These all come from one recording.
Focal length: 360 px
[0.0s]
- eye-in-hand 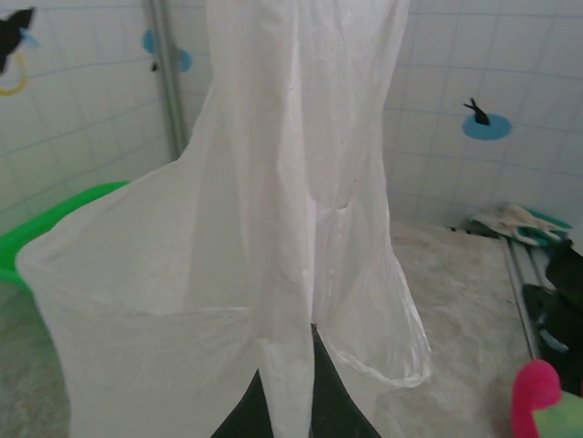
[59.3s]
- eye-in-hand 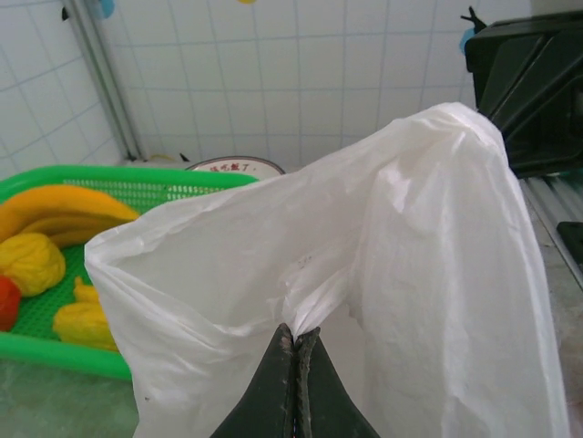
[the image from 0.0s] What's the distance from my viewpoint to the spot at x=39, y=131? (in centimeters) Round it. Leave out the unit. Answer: 56
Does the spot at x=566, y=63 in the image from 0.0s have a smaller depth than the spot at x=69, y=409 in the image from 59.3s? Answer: No
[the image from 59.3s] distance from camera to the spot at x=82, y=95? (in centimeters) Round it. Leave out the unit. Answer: 64
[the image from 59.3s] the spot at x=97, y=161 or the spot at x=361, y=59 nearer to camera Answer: spot at x=361, y=59
